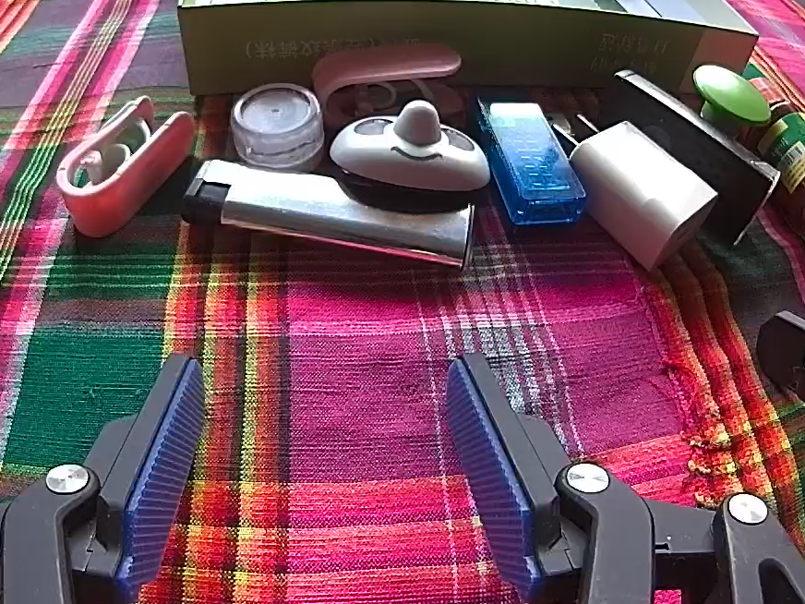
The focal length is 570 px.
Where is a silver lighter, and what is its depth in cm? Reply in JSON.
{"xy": [333, 214], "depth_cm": 14.8}
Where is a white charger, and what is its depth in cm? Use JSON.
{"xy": [642, 191], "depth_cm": 14.0}
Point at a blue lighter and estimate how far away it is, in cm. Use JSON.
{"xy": [532, 163], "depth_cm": 15.5}
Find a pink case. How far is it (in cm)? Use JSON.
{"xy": [126, 168], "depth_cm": 15.1}
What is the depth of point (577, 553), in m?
0.06
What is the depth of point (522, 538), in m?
0.07
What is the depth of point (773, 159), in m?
0.16
